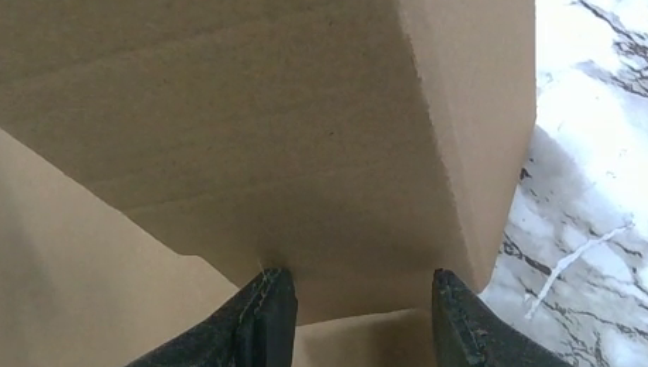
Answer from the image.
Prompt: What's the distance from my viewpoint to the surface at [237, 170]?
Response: 108 millimeters

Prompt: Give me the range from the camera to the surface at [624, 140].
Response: 187 millimeters

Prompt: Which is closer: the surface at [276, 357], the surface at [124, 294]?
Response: The surface at [276, 357]

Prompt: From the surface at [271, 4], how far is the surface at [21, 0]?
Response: 29 millimeters

